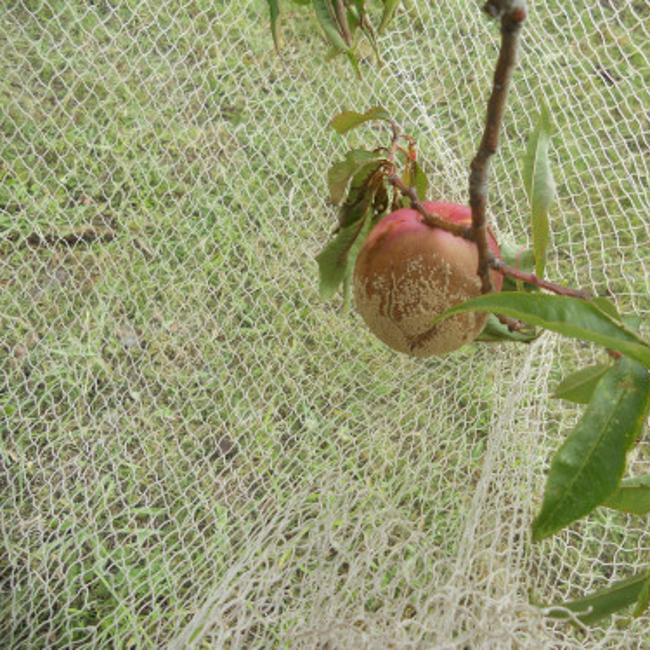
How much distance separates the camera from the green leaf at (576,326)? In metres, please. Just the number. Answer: 0.328
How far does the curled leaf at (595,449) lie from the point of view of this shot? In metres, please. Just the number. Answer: 0.352
